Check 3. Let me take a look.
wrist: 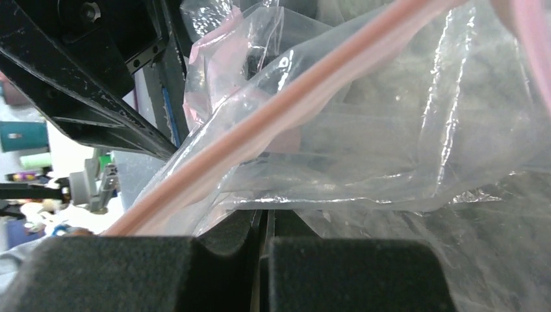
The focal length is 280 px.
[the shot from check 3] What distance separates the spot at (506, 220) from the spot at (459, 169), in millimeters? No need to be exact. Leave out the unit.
25
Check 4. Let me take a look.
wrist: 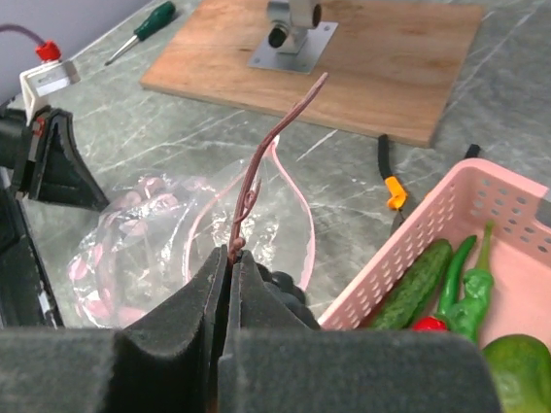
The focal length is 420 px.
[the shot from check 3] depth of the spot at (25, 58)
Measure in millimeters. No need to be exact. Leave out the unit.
132
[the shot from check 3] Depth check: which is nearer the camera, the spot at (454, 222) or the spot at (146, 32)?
spot at (454, 222)
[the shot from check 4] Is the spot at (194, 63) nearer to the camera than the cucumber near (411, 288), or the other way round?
cucumber near (411, 288)
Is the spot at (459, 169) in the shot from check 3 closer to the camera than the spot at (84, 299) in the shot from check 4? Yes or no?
Yes
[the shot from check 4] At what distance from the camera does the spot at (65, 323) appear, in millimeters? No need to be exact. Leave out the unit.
471
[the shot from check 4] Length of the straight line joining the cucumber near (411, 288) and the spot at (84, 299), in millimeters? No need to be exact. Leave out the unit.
359
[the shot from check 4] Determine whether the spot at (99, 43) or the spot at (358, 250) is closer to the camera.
spot at (358, 250)
